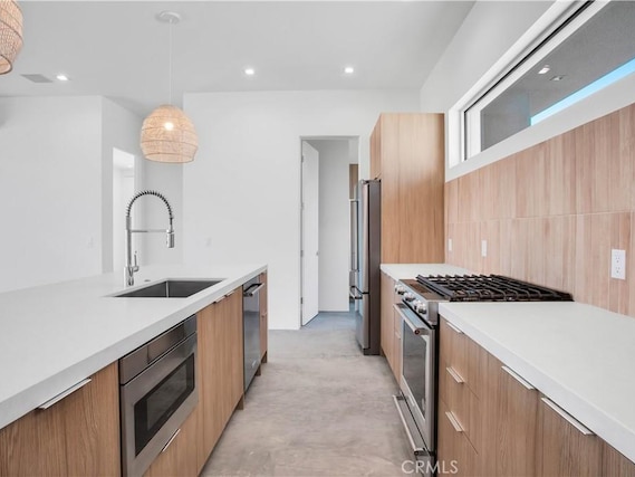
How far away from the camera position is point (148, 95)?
4.82 m

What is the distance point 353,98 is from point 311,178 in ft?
3.68

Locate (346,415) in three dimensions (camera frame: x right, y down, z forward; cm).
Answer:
(18, 112, 231)

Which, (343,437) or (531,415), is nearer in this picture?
(531,415)

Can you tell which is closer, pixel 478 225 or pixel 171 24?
pixel 478 225

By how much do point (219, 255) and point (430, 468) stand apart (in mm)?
3639

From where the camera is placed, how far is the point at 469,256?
9.09 feet

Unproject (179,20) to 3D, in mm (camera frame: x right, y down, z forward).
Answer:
(-1141, -1794, 3005)

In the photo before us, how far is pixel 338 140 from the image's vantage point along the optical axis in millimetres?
4904

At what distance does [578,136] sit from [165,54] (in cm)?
362

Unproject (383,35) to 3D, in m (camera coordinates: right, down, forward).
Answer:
(0.58, -1.79, 3.20)

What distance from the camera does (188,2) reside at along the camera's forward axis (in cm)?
278

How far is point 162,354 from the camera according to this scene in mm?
1209

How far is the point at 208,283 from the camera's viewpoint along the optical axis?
231cm

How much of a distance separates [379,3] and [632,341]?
2.75 metres

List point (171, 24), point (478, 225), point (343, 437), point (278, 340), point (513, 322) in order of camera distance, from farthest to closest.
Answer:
point (278, 340) > point (171, 24) > point (478, 225) > point (343, 437) > point (513, 322)

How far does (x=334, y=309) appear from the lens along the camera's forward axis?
5.43 metres

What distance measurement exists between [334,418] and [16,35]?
253 cm

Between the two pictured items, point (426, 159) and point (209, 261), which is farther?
point (209, 261)

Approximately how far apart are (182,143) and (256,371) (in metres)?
1.85

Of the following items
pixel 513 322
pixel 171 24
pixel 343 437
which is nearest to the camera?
pixel 513 322

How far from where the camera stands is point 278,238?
4574 mm

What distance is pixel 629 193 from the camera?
124 cm
